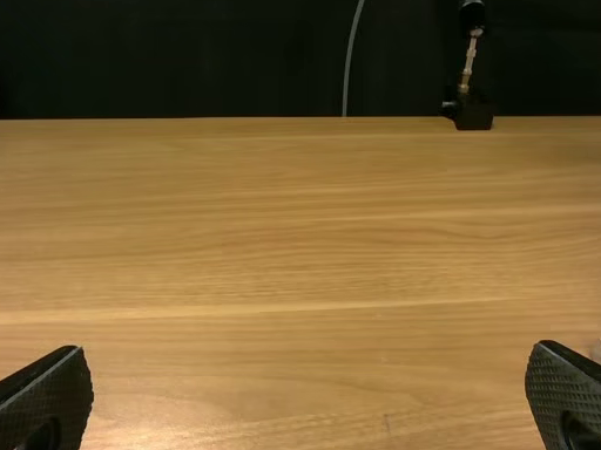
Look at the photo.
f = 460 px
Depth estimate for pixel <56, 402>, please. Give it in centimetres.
7.1cm
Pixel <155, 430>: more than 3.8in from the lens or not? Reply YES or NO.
YES
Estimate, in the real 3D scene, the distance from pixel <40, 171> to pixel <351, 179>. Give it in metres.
0.317m
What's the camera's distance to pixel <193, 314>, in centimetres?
30.7cm
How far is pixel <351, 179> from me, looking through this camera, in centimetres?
46.5cm
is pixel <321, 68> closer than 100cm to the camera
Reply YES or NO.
YES
